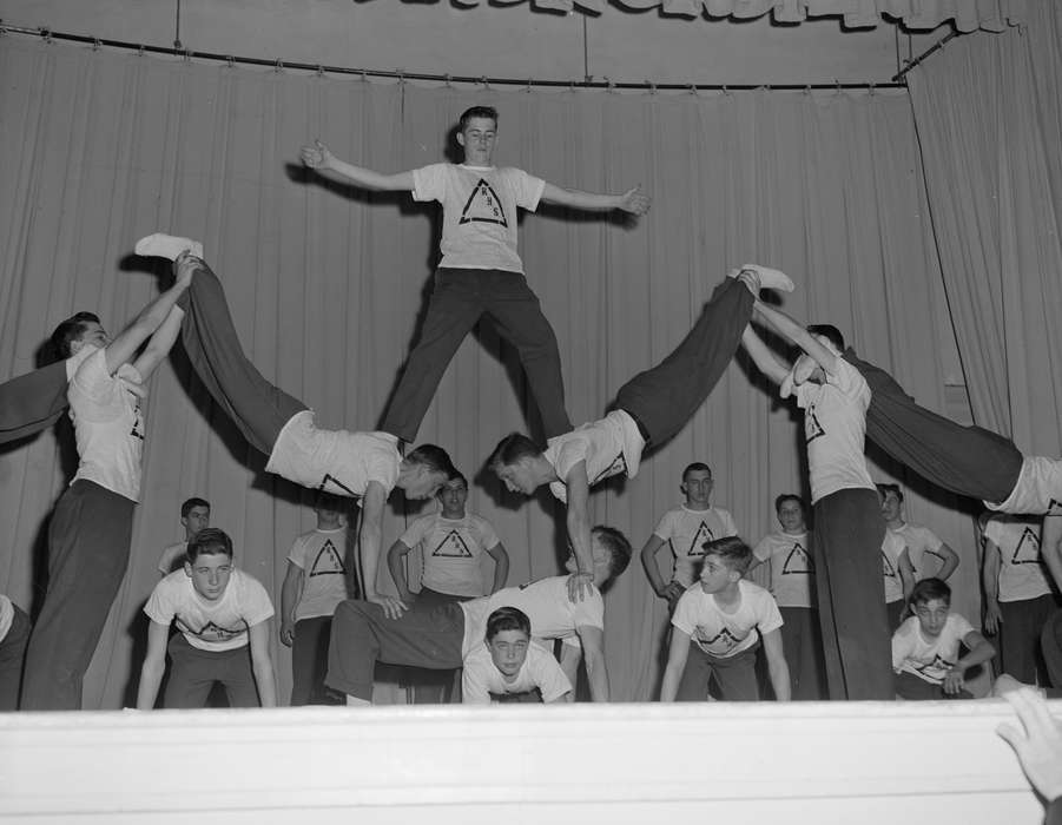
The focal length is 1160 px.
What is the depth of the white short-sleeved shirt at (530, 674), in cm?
404.7
